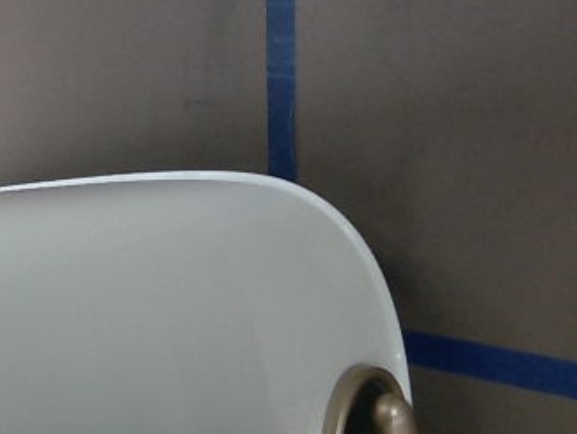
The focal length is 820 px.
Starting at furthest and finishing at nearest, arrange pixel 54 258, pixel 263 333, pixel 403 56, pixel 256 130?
pixel 256 130
pixel 403 56
pixel 263 333
pixel 54 258

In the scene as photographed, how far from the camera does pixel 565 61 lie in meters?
0.21

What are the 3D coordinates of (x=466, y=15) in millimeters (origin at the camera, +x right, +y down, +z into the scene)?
(45, -52, 217)

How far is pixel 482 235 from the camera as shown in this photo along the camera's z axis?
0.22m

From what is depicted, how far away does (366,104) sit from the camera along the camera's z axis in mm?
235

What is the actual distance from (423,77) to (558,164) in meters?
0.04

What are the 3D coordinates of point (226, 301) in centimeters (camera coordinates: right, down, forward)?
(-1.3, 1.8, 17.2)

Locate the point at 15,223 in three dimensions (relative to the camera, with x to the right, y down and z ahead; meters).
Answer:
(-0.053, 0.001, 0.156)

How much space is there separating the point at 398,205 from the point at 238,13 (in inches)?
3.02

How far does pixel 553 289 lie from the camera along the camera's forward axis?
21.8 centimetres

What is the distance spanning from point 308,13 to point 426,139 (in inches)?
2.00

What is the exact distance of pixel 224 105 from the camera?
0.26 metres

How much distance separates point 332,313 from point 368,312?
0.048 ft

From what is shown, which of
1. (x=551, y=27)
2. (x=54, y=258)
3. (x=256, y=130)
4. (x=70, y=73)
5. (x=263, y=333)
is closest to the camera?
(x=54, y=258)

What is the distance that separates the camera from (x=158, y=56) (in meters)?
0.27

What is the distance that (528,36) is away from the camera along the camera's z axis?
0.21m

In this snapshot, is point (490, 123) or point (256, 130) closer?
point (490, 123)

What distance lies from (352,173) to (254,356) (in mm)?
85

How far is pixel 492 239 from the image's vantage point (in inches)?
8.79

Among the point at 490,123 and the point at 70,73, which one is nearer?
the point at 490,123

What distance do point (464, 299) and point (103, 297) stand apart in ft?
0.38

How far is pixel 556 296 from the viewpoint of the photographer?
0.22 meters

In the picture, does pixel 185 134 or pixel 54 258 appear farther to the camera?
pixel 185 134
